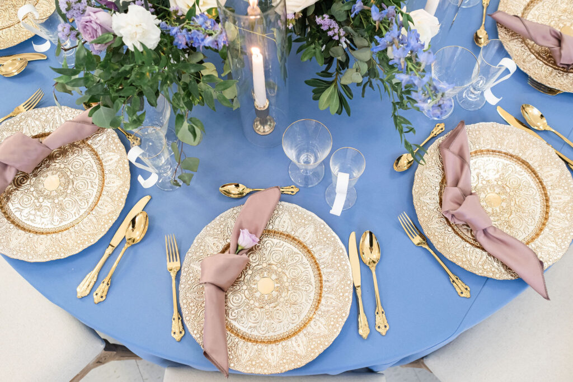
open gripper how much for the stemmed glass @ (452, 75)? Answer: 9.2 centimetres
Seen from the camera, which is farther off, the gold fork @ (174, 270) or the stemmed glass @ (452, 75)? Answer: the stemmed glass
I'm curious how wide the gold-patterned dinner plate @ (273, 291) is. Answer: 31.4 centimetres
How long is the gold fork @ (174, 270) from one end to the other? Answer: 20.0 centimetres
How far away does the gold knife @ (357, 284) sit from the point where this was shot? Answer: 91.6 centimetres
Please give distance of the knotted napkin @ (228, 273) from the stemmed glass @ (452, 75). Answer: 64.1 centimetres
